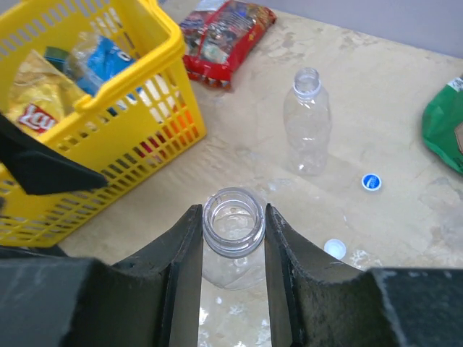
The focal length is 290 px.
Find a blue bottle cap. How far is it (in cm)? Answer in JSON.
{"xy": [372, 182], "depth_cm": 44.9}
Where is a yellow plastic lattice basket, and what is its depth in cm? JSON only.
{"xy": [127, 144], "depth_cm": 44.4}
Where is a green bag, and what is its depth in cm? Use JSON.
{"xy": [443, 116], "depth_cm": 42.2}
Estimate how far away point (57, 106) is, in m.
0.40
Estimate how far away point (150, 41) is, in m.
0.51
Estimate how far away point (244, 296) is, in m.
0.44
